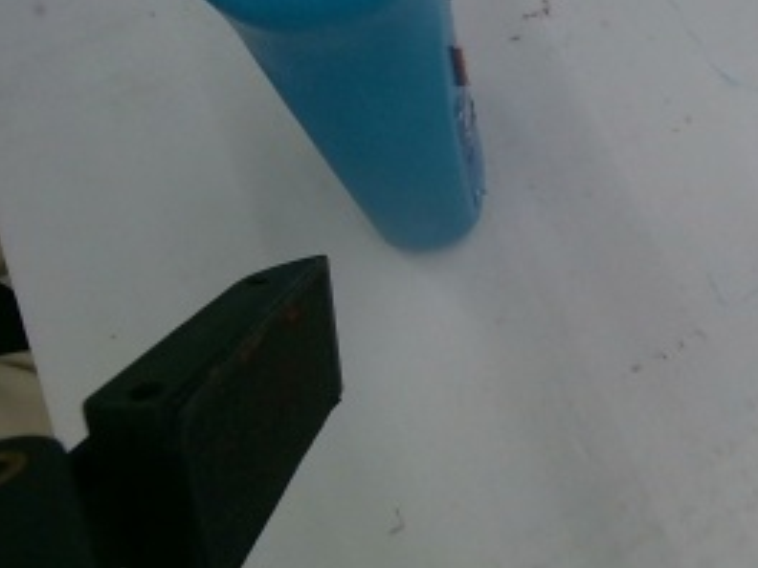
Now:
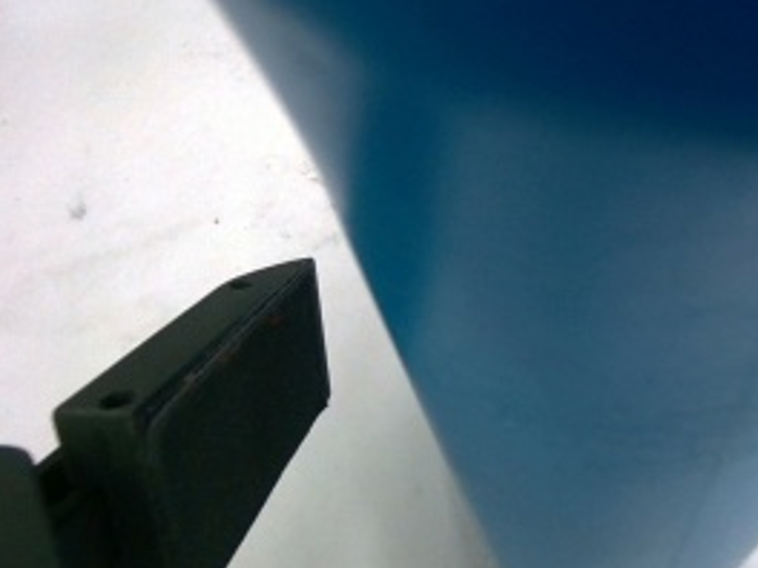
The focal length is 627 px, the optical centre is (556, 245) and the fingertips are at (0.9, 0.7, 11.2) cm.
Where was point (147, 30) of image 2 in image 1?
out of view
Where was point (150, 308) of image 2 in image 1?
[124, 79]
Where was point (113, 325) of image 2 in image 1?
[101, 93]
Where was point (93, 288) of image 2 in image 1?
[75, 67]
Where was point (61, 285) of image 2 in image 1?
[49, 66]
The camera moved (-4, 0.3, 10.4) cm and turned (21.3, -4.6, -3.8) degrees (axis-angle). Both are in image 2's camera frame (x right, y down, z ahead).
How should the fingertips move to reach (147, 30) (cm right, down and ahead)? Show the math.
Match in image 1: out of view, so can't triangulate
Depth by eye ≈ 26.9 cm
Right of the camera ≈ -17.7 cm
Down from the camera ≈ -9.4 cm
Offset = (right, down, depth) − fingertips = (-17.7, -9.4, 26.9) − (0.9, 0.7, 11.2) = (-18.6, -10.1, 15.7) cm
Between the fingers? no
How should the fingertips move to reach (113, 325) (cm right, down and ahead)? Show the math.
Match in image 1: (101, 93)
Lens distortion: small
Corrected for the turn = (101, 93) rotated by (-21.3, 4.6, 3.8) degrees = (187, 305)
Parallax in x = 187 − 113 = 74 px
Pixels from centre = 187 − 556 = -369 px
Depth = (focal length × move right − pixels from centre × move ahead) / parallax = (627 × (-4) − (-369) × 10.4) / 74 = (-2508 − (-3837.6)) / 74 = 1329.6 / 74 = 18.0 cm
Right of the camera ≈ -12.9 cm
Down from the camera ≈ 2.3 cm
Offset = (right, down, depth) − fingertips = (-12.9, 2.3, 18.0) − (0.9, 0.7, 11.2) = (-13.8, 1.6, 6.8) cm
Between the fingers? no
